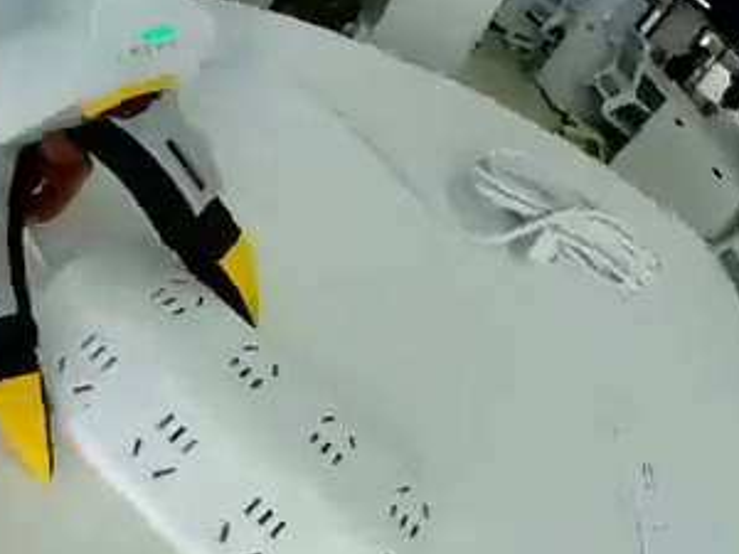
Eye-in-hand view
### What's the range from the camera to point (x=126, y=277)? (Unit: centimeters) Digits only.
20.4

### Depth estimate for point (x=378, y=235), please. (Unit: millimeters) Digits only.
346

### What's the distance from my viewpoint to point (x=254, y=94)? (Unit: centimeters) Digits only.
39.4

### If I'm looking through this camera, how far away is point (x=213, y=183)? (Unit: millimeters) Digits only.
219

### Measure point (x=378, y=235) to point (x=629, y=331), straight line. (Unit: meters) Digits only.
0.272

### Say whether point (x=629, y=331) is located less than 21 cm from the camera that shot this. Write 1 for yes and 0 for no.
0

